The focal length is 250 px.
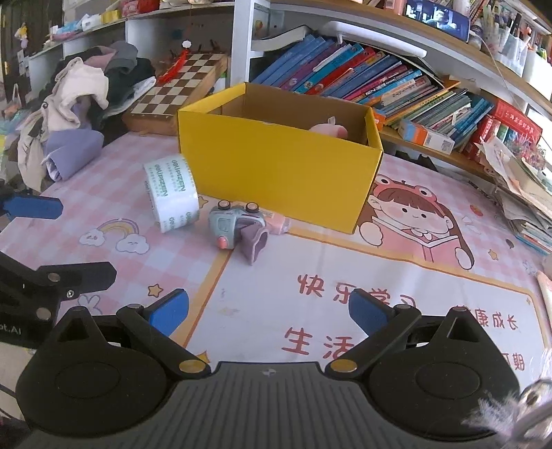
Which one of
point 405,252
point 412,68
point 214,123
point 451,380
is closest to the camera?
point 451,380

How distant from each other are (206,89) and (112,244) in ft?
1.425

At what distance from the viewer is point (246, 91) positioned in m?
0.426

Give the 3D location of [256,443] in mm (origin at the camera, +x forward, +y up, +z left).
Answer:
(33, -36, 2)

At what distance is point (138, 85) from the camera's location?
509mm

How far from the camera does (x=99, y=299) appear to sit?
0.686 ft

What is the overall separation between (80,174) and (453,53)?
87.4cm

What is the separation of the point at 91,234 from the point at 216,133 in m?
0.199

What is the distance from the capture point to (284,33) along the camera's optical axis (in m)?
0.457

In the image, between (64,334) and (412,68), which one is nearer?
(64,334)

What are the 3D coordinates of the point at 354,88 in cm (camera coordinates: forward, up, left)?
(53.4, 34.3, -21.3)

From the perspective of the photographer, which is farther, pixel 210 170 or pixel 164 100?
pixel 164 100

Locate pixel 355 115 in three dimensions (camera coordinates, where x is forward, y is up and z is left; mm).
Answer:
(394, 196, -153)

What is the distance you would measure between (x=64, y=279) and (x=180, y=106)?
18.08 inches

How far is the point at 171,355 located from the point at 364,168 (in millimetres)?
248

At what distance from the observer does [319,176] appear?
271 millimetres

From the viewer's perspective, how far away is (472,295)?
24.7 centimetres

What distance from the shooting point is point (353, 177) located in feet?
0.853

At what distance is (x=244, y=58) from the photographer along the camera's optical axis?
19.04 inches

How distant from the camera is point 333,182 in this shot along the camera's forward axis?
271 mm

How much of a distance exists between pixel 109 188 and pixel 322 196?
312 millimetres

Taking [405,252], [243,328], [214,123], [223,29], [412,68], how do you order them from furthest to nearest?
1. [223,29]
2. [412,68]
3. [405,252]
4. [214,123]
5. [243,328]

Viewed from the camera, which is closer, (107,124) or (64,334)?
(64,334)
